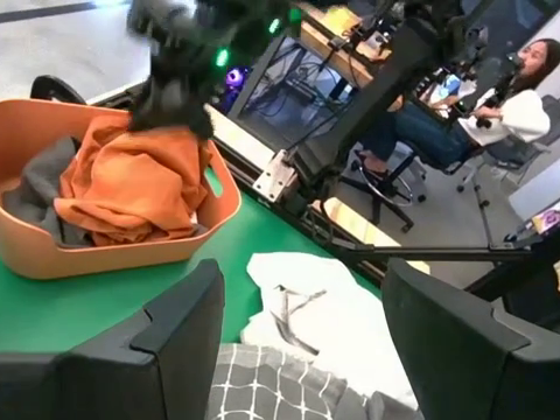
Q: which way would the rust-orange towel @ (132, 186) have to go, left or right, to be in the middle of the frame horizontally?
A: Right
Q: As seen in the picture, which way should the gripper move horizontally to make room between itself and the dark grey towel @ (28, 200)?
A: Right
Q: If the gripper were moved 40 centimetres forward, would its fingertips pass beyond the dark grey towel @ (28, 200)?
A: Yes
